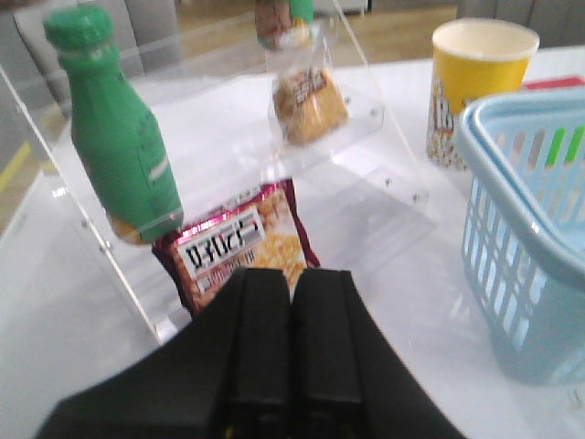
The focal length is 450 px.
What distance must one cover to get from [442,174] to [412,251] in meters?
0.155

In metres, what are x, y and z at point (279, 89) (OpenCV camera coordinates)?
(-0.015, -0.118, 0.482)

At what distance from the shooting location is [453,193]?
23.19 inches

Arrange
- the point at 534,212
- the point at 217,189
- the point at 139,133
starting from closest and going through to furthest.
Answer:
the point at 534,212, the point at 139,133, the point at 217,189

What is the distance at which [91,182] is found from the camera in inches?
14.50

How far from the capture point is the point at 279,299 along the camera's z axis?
0.101 m

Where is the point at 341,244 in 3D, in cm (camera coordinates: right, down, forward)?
(5.7, 5.4, 53.2)

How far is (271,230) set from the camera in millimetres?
421

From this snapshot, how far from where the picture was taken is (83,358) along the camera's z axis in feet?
1.444

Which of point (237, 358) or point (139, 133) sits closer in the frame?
point (237, 358)

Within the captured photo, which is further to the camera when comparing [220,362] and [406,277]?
[406,277]

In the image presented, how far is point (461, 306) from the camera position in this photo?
1.502ft

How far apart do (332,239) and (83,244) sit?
0.307 m

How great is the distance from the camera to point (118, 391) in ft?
0.218

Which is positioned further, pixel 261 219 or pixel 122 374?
pixel 261 219

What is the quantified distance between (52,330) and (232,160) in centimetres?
32.7

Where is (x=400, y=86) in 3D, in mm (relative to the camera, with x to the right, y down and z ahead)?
(194, -204, 813)

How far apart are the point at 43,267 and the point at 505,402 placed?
50.4 centimetres

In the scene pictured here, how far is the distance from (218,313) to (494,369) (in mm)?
393

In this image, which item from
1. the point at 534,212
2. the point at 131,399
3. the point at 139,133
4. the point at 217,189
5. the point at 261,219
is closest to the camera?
the point at 131,399

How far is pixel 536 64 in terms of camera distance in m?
0.851

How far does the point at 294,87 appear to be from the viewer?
1.531 ft

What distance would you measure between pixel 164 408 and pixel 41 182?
2.245ft
